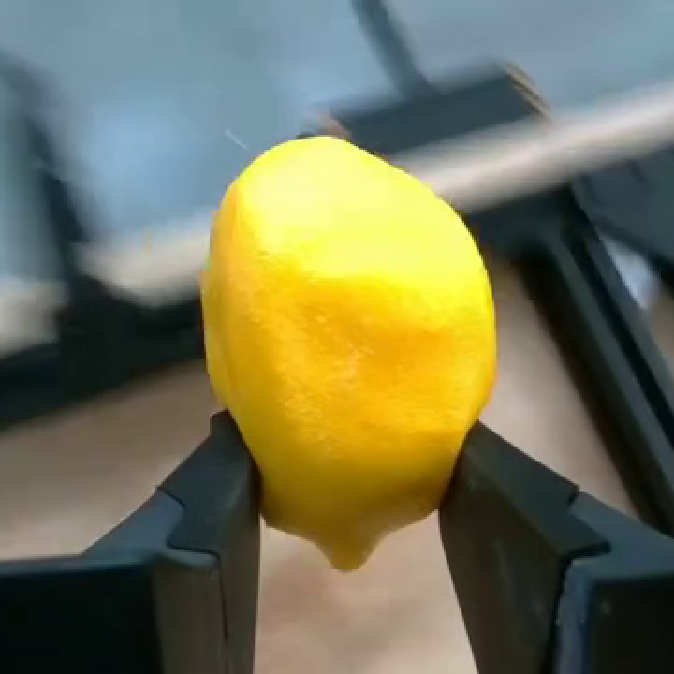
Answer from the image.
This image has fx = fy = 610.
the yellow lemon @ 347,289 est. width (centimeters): 4.4
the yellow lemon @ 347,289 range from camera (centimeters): 8.5
